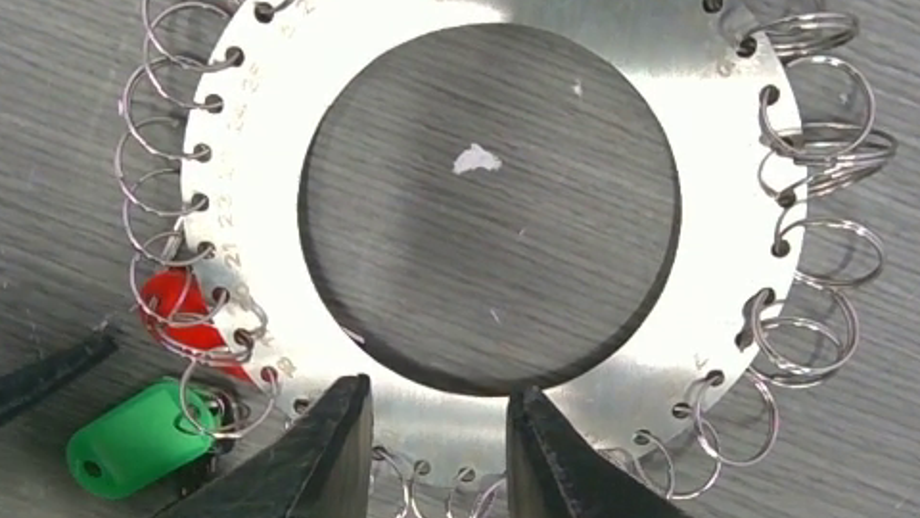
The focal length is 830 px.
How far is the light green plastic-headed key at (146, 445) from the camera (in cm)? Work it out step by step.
True size ≈ 2.2 cm
Opposite edges: (124, 404), (163, 476)
Apparent size = √((163 - 124)² + (476 - 404)²) = 82 px
Depth = focal length · true size / apparent size = 830 · 2.2 / 82 = 22.3 cm
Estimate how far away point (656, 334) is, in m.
0.196
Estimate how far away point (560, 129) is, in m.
0.184
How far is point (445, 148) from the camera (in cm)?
18.7
